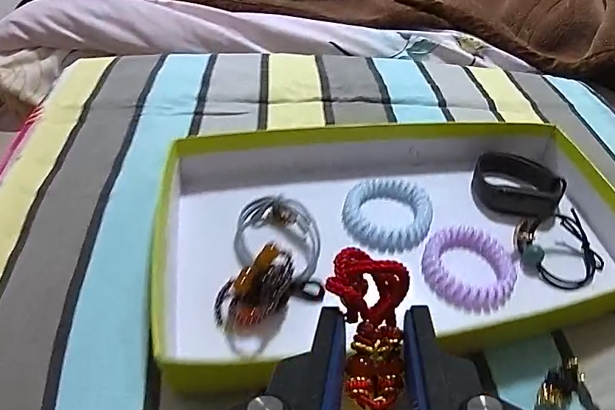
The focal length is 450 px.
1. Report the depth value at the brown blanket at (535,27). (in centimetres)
I'd estimate 64.7 centimetres.
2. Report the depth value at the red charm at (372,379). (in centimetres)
I'd estimate 11.8 centimetres.
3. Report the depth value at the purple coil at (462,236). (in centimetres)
I'd estimate 25.9 centimetres.
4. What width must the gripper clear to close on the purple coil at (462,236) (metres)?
0.053 metres or so.
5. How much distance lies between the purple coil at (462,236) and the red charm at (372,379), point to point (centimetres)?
15.3 centimetres
